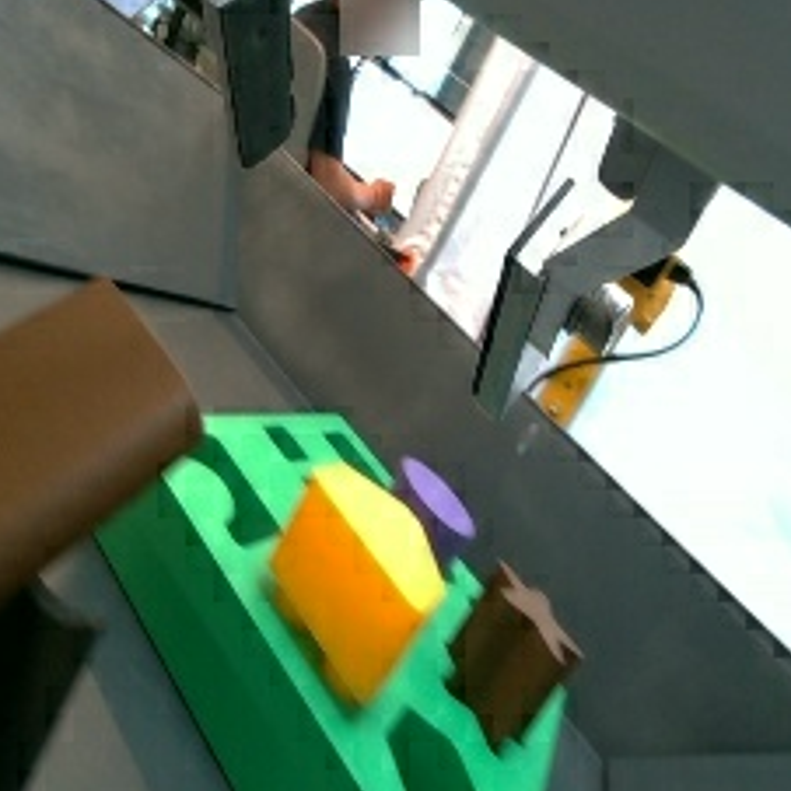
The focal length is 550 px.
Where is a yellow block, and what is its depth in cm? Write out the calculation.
Position in the image: (351, 565)
Edge pixels: (283, 533), (418, 628)
Apparent span = sqrt((418 - 283)^2 + (628 - 533)^2) = 165 px
Actual span ≈ 6.4 cm
Depth = focal length * actual span / apparent span = 550 * 6.4 / 165 = 21.3 cm
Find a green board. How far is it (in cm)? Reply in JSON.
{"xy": [194, 551], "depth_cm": 24.5}
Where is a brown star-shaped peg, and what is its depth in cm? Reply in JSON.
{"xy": [509, 652], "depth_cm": 27.9}
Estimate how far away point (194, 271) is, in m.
0.58
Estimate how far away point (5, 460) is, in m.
0.15
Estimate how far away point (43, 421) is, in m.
0.16
